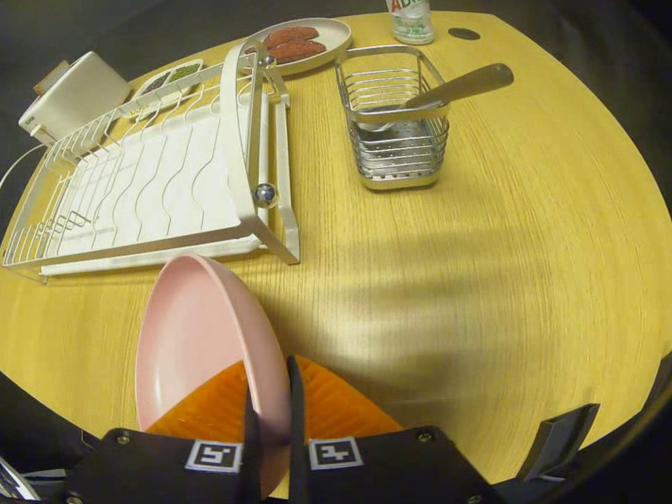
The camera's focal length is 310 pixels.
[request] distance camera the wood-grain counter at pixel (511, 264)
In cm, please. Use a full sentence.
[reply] The wood-grain counter at pixel (511, 264) has a depth from the camera of 20.3 cm.
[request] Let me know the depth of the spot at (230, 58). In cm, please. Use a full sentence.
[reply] The spot at (230, 58) has a depth from the camera of 17.6 cm.
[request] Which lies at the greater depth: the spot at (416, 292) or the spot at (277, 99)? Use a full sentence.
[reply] In terms of distance to the camera, between the spot at (416, 292) and the spot at (277, 99) the larger belongs to the spot at (277, 99).
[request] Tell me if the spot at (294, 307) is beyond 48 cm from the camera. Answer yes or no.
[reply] no
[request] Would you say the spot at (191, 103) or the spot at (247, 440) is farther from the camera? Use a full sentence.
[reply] When the spot at (191, 103) and the spot at (247, 440) are compared by camera distance, the farther is the spot at (191, 103).
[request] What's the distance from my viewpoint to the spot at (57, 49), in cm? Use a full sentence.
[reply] Looking through the camera, the spot at (57, 49) is about 34.2 cm away.
